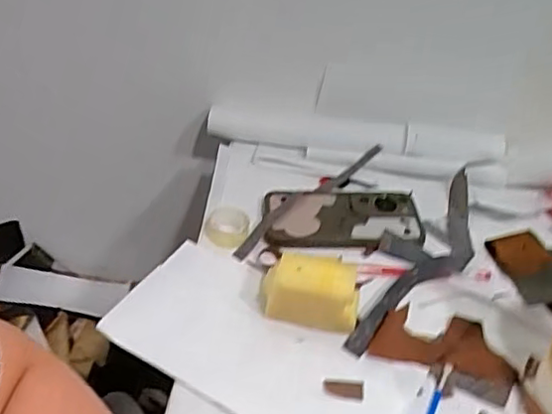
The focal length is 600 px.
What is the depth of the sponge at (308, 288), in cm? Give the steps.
Endpoints: (259, 293), (359, 293)
True size ≈ 8.6 cm
Size in pixels = 359 - 259 = 100 px
Depth = focal length * true size / size in pixels = 600 * 8.6 / 100 = 51.6 cm
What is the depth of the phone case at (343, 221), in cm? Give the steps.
Endpoints: (264, 234), (425, 236)
True size ≈ 16.7 cm
Size in pixels = sqrt((425 - 264)^2 + (236 - 234)^2) = 161 px
Depth = focal length * true size / size in pixels = 600 * 16.7 / 161 = 62.2 cm
